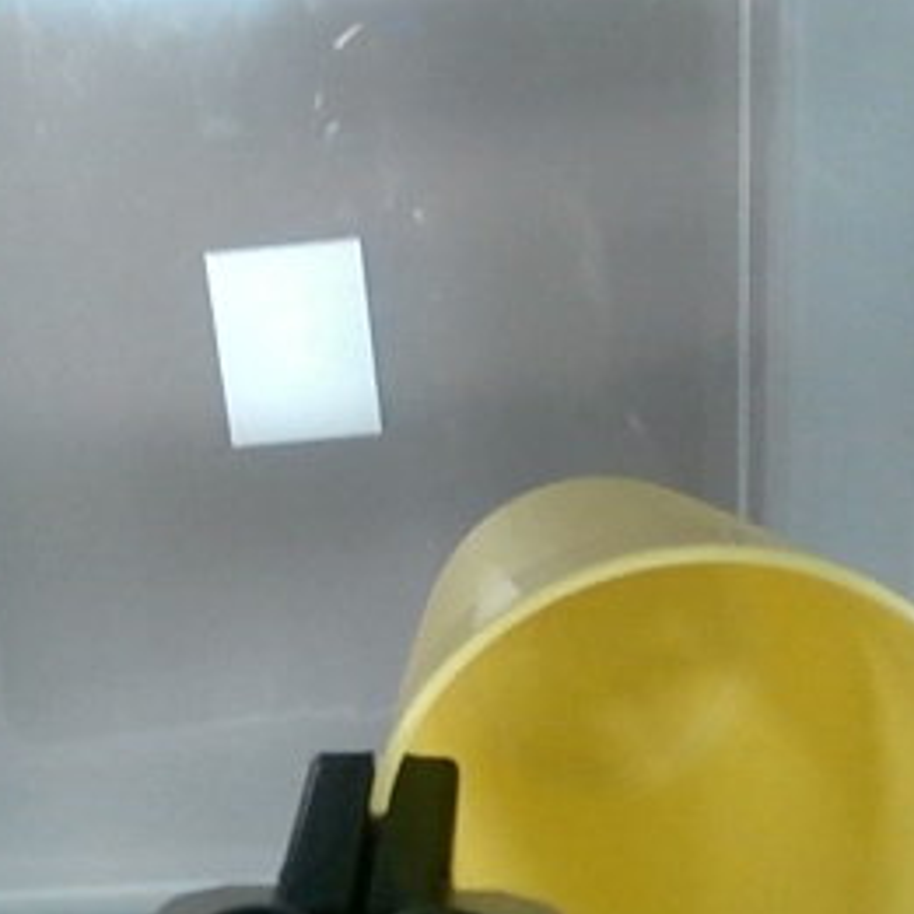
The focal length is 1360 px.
Of two statements, 'the yellow cup is left of the centre' and 'the yellow cup is right of the centre', which is false, the first or the second?
(1) the first (2) the second
-> (1)
If the hand sits mid-frame, which side of it, left or right, has less room to spare because of the yellow cup?
(1) right (2) left
-> (1)
